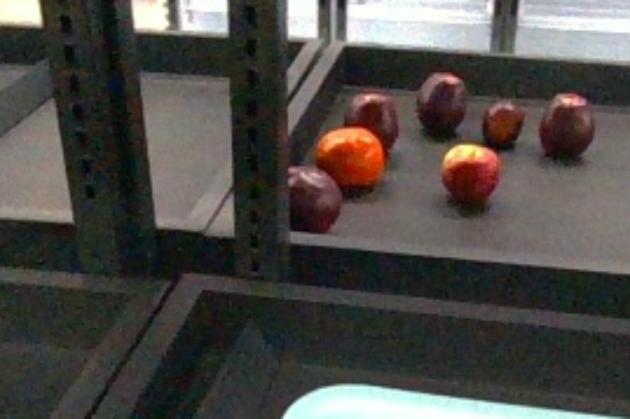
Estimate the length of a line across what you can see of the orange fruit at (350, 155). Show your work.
Actual size ≈ 8.9 cm
Endpoints: (328, 133), (376, 181)
Size in the image = √((376 - 328)² + (181 - 133)²) = 68 px
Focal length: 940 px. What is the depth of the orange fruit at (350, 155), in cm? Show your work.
Depth = focal length × actual size / size in the image = 940 × 8.9 / 68 = 123.0 cm
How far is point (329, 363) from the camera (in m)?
0.866
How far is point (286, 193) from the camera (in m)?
0.847
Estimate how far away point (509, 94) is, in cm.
160.5
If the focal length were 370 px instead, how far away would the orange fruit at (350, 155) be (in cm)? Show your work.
Depth = focal length × actual size / size in the image = 370 × 8.9 / 68 = 48.4 cm
